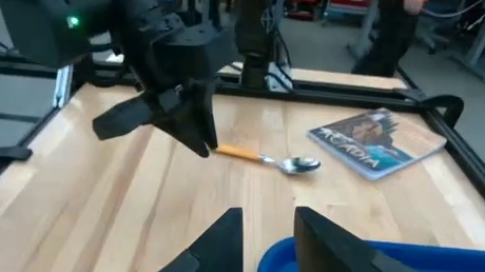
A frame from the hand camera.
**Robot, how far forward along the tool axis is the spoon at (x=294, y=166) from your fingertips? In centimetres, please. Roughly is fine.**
40

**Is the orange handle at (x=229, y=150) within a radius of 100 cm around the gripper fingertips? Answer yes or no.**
Yes

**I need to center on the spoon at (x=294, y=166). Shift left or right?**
right

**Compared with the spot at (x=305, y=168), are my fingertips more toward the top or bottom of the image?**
Bottom

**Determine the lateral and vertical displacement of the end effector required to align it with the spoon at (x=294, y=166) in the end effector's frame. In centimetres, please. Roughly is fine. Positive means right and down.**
8, 14

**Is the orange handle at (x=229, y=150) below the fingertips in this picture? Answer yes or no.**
No

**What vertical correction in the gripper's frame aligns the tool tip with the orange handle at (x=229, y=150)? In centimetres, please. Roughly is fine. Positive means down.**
12

